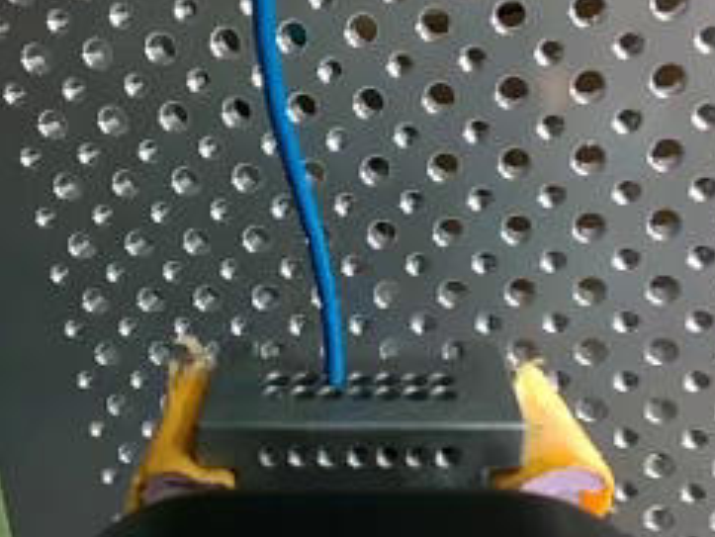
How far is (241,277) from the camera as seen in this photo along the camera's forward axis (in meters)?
0.285

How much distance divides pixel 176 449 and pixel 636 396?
0.196m

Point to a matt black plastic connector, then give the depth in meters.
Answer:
(360,419), 0.109 meters

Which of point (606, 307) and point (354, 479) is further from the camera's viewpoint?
point (606, 307)

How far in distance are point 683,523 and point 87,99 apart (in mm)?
231

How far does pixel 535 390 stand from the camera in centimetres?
12.6

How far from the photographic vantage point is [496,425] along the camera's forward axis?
10.8 centimetres

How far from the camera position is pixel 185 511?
8.1cm

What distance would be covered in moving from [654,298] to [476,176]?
6.4cm

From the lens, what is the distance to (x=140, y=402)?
12.24 inches

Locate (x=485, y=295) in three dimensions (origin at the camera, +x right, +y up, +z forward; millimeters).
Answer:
(39, -8, 272)

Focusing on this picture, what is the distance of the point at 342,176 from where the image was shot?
266mm

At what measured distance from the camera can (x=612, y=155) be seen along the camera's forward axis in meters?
0.249

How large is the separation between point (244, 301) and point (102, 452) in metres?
0.087

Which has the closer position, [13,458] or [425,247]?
[425,247]

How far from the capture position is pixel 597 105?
244 mm

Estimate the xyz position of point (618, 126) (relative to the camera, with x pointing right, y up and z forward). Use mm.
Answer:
(72, 39, 248)

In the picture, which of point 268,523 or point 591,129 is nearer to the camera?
point 268,523
